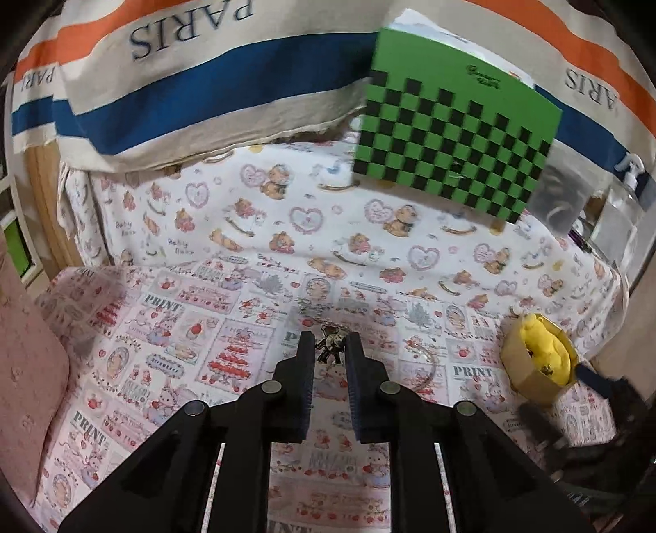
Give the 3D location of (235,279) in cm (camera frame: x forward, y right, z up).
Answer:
(27.8, -10.5, -0.7)

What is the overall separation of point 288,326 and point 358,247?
10.9 centimetres

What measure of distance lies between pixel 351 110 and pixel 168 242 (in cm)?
29.1

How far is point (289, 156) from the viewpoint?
223mm

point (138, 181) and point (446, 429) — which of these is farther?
point (138, 181)

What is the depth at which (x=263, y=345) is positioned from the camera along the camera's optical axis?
0.213 metres

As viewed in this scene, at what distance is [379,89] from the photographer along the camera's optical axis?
0.149 metres

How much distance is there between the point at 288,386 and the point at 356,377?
0.98 inches

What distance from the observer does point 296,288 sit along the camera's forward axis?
0.921 ft

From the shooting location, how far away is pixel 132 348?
0.186 metres

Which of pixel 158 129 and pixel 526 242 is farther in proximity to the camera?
pixel 526 242

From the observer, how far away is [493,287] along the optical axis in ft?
0.881

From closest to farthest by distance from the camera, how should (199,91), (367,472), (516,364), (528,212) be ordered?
(367,472)
(199,91)
(516,364)
(528,212)

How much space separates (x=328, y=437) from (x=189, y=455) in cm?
14.2

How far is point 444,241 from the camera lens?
0.801 ft

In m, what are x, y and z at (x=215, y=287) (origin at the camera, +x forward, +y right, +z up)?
(0.263, -0.124, -0.016)

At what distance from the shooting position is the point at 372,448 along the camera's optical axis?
0.157m
